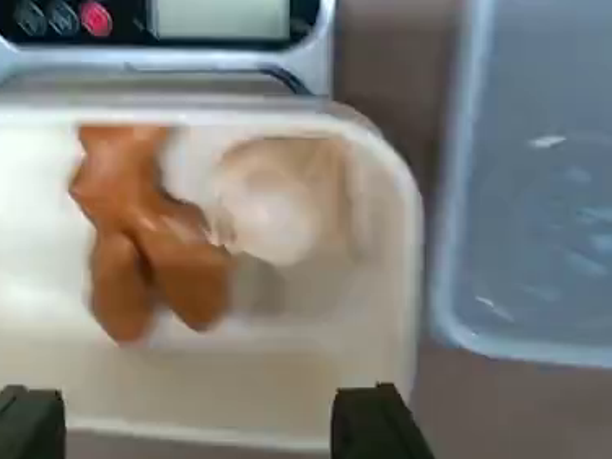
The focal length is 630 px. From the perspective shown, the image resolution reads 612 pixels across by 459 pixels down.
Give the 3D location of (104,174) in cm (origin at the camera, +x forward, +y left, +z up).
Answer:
(23.0, 7.5, 2.0)

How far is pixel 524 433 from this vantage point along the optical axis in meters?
0.328

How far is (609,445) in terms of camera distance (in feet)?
1.072

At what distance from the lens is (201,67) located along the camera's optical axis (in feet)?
0.808

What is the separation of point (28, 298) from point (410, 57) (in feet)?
0.639

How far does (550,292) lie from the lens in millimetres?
295

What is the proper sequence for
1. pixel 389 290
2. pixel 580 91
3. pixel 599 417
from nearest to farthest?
pixel 389 290
pixel 580 91
pixel 599 417

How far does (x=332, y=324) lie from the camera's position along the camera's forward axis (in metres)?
0.252

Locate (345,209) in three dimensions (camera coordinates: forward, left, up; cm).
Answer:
(22.7, -1.4, 0.7)

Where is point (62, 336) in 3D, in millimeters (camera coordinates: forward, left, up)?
(266, 106, -46)

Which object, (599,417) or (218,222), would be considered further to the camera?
(599,417)

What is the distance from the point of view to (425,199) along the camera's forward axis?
283mm

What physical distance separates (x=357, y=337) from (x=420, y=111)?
98 millimetres

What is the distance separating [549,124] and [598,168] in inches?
1.11

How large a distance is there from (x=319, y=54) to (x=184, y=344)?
13.0cm

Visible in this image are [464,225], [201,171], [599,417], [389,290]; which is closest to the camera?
[389,290]

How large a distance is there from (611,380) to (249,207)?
0.199 m

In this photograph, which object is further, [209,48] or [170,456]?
[170,456]

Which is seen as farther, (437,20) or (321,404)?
(437,20)

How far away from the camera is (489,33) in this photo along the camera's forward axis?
9.90 inches

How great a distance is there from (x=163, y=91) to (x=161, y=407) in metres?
0.116

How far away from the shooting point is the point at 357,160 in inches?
8.45

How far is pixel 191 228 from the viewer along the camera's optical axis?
0.788 ft
